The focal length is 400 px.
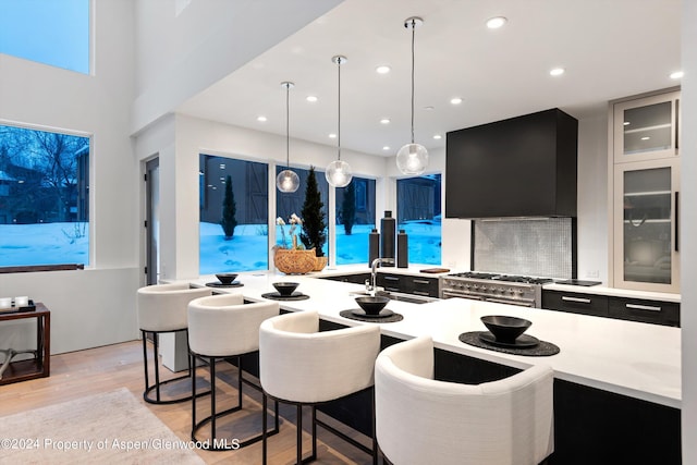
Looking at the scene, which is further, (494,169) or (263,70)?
(494,169)

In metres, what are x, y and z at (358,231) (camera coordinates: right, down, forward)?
(0.16, -0.02, 6.12)

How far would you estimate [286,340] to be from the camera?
173cm

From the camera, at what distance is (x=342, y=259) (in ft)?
19.3

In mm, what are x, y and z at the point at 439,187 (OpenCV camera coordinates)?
(1281, -629, 5582)

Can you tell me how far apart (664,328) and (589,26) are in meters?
1.64

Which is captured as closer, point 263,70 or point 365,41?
point 365,41

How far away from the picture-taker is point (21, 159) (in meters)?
4.36

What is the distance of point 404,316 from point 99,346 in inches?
165

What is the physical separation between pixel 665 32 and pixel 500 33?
0.92 m

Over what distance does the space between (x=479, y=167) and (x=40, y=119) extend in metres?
4.77

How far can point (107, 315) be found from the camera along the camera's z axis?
4.77m

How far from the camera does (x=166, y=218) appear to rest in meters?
4.12

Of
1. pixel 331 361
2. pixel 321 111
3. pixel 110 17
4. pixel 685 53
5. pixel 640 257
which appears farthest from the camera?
pixel 110 17

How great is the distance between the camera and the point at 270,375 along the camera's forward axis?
1807 millimetres

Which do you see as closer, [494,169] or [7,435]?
[7,435]

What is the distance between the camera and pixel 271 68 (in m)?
2.84

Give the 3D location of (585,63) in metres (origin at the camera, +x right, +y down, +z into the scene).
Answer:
(1.59, -1.14, 2.67)

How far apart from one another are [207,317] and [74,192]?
3.49 m

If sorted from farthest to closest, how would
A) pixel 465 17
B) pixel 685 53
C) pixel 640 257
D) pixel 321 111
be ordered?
pixel 321 111 > pixel 640 257 > pixel 465 17 > pixel 685 53

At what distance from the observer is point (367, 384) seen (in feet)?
6.11

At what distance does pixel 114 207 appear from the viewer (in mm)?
4852

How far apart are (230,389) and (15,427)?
1451 mm
